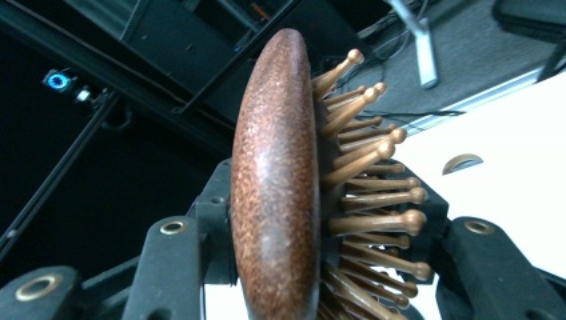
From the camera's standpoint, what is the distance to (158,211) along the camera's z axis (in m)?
1.412

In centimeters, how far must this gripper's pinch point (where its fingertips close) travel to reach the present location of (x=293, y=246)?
6.0

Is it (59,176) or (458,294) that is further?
(59,176)

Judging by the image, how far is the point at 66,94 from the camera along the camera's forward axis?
1246 mm

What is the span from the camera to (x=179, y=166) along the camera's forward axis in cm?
157.8

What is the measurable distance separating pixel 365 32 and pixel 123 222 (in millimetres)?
1805

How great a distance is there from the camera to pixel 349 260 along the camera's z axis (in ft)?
0.250

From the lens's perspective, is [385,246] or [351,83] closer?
[385,246]

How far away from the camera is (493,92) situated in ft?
3.520

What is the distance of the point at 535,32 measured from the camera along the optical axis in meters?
0.624

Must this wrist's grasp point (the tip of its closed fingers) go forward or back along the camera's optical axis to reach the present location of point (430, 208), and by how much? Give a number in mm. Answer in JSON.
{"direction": "back", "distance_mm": 38}

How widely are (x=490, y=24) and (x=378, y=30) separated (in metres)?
0.765

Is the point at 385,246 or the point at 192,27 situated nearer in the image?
the point at 385,246

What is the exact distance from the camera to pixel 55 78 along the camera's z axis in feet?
3.988

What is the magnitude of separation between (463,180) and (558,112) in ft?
0.383

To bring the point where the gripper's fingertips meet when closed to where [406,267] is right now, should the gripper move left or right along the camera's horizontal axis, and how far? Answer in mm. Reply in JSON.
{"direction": "right", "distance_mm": 21}

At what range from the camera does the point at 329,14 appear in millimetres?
1626

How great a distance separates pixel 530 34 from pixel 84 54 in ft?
4.942

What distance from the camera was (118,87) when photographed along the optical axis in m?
1.293

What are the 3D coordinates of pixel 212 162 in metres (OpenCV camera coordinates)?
(-0.417, 0.015, 1.739)

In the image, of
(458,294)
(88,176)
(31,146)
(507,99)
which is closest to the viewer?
(458,294)

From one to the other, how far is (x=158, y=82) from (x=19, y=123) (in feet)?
1.870

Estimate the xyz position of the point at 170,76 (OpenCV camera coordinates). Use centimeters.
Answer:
(-56.2, -41.5, 144.6)

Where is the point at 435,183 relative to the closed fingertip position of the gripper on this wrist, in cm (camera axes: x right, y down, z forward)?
(17.0, 2.1, 22.4)

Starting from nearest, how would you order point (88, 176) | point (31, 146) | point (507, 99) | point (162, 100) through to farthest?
1. point (507, 99)
2. point (31, 146)
3. point (88, 176)
4. point (162, 100)

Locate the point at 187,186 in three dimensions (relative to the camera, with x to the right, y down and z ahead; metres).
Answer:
(-0.516, 0.145, 1.576)

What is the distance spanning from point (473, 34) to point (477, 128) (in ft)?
4.021
